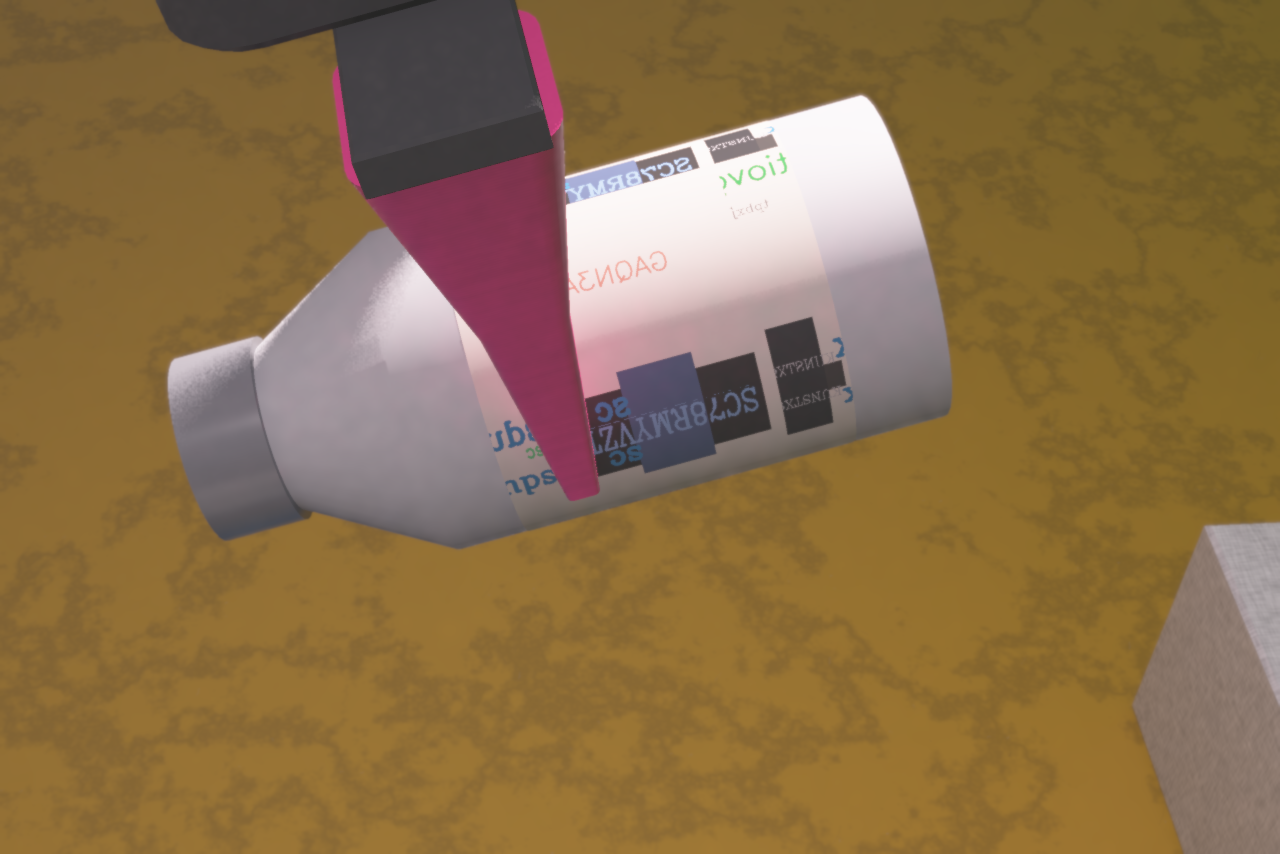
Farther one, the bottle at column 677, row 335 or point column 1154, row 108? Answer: point column 1154, row 108
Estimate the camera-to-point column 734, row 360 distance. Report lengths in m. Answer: 0.261
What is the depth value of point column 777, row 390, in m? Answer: 0.264
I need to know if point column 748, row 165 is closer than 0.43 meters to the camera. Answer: yes
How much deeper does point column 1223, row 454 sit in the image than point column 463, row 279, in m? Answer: 1.716
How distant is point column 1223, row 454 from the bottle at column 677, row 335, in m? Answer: 1.779
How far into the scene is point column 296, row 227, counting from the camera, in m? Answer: 2.123
